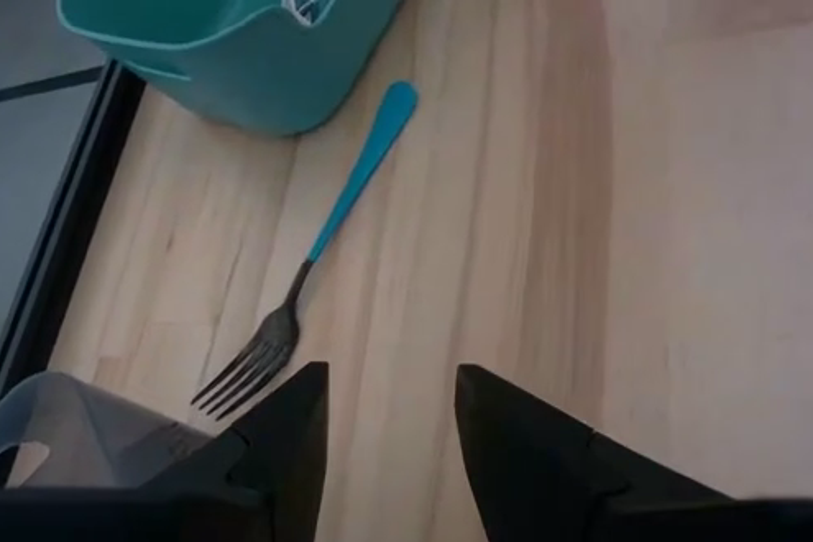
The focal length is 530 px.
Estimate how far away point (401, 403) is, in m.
0.20
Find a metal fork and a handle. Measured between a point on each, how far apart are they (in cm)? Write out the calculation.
Metal fork: pixel (263, 355), depth ≈ 23.0 cm
Handle: pixel (399, 101), depth ≈ 24.7 cm
Difference in the image plane ≈ 13.1 cm
Depth difference = 24.7 − 23.0 = 1.7 cm
Distance = √(difference in the image plane² + depth difference²) = √(13.1² + 1.7²) = 13.2 cm
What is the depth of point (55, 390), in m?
0.17
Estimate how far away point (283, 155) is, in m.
0.27
